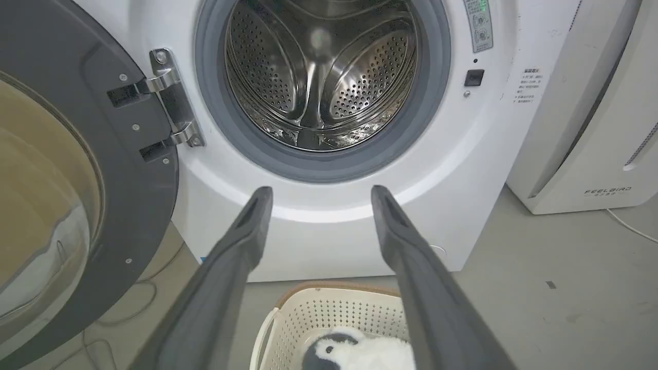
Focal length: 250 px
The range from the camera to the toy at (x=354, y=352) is 0.415 meters.
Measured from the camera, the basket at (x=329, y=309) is 0.497 meters away.
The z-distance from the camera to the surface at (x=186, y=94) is 0.345 meters.
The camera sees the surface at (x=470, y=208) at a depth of 0.464 meters.
